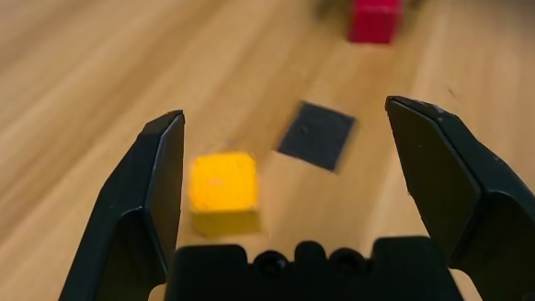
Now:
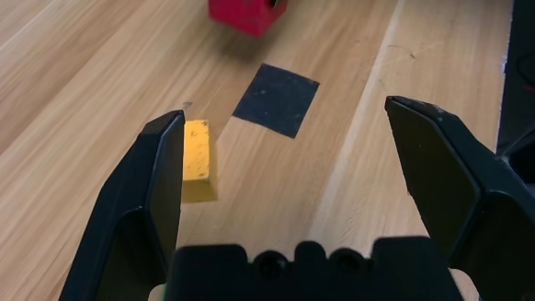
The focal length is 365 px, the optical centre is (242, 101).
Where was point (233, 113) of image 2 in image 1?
[276, 149]
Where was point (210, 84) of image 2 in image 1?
[253, 121]
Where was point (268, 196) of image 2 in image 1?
[312, 229]
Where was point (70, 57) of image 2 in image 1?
[124, 99]
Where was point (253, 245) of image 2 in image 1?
hidden
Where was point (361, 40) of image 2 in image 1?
[398, 78]
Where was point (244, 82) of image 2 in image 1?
[286, 120]
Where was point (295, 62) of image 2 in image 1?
[334, 99]
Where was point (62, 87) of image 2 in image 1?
[117, 126]
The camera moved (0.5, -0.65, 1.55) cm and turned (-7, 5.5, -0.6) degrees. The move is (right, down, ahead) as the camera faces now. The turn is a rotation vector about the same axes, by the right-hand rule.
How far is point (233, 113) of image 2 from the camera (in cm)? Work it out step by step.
Same point in image 1: (276, 149)
Lens distortion: small
Without the rotation = (276, 149) rotated by (7, -5.5, 0.6) degrees = (240, 104)
Parallax in y = 104 - 113 = -9 px, too small to triangulate
Estimated depth ≈ 27.0 cm
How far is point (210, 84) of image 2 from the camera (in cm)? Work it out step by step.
Same point in image 1: (253, 121)
Lens distortion: small
Without the rotation = (253, 121) rotated by (7, -5.5, 0.6) degrees = (218, 76)
Parallax in x = 218 - 210 = 8 px, too small to triangulate
Estimated depth ≈ 28.8 cm
